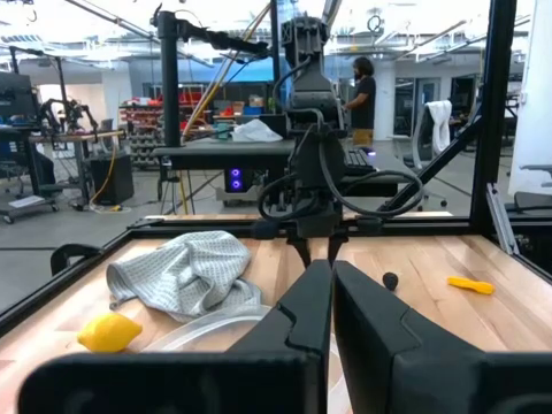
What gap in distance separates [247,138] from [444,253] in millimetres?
855

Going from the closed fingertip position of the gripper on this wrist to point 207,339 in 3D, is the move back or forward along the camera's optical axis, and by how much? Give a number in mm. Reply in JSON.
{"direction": "forward", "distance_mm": 325}

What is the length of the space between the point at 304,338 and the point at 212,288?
0.481 m

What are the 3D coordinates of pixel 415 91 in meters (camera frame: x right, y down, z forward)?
(1.753, -1.449, 4.575)

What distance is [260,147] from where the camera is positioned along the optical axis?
1.113m

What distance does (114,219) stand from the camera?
3577mm

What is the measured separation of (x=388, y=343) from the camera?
6.0cm

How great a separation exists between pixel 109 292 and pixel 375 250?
1.513 feet

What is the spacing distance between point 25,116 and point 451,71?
188.92 inches

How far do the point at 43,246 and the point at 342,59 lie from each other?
369.6cm

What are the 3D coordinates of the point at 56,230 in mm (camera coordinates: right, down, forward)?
(-1909, 206, 3340)

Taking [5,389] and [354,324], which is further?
[5,389]

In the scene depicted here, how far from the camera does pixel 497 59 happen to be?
0.669 metres

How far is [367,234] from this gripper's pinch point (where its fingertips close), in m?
0.681

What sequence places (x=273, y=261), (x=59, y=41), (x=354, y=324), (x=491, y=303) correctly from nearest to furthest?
1. (x=354, y=324)
2. (x=491, y=303)
3. (x=273, y=261)
4. (x=59, y=41)

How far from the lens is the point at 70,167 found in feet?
13.666

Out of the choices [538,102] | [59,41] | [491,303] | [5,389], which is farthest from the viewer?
[59,41]

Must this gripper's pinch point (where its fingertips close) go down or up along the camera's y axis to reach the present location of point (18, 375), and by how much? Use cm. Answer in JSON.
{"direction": "down", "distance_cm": 15.6}

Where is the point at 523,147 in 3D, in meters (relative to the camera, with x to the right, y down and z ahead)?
(2.298, -0.550, 3.309)

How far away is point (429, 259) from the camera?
650 millimetres

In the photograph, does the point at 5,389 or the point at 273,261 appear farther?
the point at 273,261

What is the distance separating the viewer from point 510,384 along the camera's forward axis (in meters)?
0.034

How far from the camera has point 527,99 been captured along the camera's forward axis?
10.585 feet

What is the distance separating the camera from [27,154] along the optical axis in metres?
3.811

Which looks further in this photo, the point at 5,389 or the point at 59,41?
the point at 59,41

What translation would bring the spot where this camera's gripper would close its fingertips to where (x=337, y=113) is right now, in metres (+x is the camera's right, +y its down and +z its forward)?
(0.060, -0.136, 0.349)

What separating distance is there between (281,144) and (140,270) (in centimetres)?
70.2
